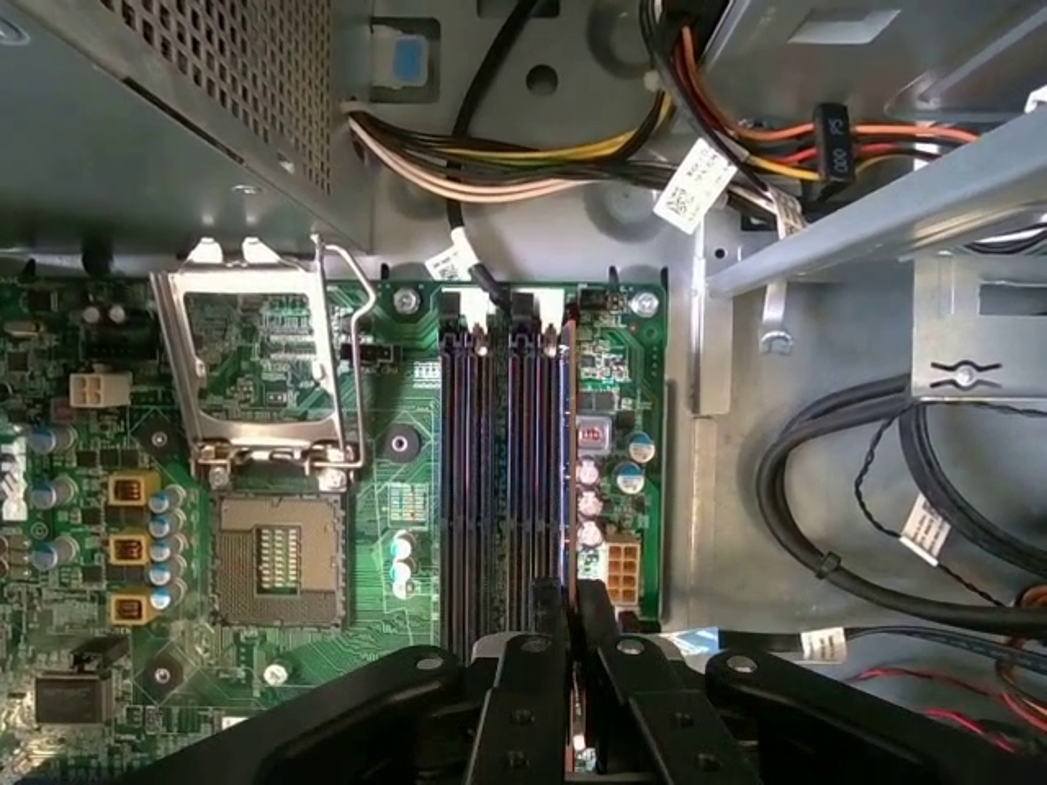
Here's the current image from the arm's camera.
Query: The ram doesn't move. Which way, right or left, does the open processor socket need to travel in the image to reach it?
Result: Right
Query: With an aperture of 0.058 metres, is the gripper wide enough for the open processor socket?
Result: Yes
